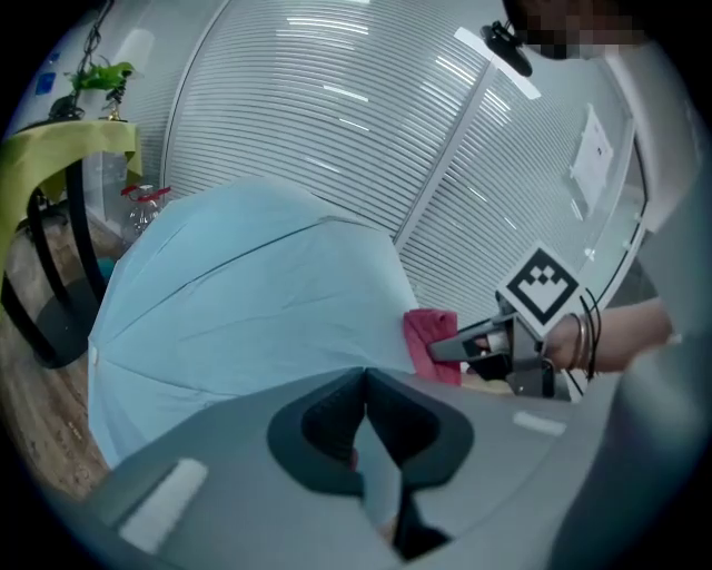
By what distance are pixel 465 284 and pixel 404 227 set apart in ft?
1.281

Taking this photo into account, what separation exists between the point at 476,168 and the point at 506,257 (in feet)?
1.339

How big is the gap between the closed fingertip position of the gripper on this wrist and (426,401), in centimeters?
5.3

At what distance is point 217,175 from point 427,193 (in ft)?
2.596

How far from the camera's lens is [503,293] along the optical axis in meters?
0.132

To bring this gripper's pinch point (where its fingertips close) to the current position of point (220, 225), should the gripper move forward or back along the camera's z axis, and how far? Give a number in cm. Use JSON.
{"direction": "forward", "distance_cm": 9.8}

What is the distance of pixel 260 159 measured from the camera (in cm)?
45.6

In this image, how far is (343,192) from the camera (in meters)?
0.514

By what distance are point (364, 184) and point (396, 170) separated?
11.4cm

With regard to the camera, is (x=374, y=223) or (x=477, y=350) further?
(x=374, y=223)

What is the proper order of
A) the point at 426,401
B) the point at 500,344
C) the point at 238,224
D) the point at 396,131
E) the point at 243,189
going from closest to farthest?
the point at 426,401, the point at 500,344, the point at 238,224, the point at 243,189, the point at 396,131

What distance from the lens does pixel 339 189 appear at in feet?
1.673

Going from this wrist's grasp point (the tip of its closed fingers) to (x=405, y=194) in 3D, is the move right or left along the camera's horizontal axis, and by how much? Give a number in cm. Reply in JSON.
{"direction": "right", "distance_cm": 15.0}

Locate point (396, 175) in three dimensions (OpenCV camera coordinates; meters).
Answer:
(0.125, -0.355, 0.480)

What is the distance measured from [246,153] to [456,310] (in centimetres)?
109.6

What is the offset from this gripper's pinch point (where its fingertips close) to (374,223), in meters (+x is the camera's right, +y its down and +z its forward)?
(0.049, -0.268, 0.452)

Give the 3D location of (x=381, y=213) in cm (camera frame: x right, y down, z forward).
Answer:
(7.8, -24.5, 54.4)

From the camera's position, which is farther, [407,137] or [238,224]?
[407,137]

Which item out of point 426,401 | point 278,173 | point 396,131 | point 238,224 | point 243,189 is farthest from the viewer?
point 278,173

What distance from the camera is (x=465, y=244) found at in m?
0.583

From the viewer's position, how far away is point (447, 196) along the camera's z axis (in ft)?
1.634

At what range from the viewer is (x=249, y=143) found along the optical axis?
422 mm

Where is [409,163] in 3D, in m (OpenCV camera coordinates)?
(0.166, -0.392, 0.457)

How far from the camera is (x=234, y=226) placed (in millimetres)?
212

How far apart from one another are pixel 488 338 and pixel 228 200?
43.8 cm

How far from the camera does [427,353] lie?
209 mm

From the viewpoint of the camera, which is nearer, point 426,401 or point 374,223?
point 426,401
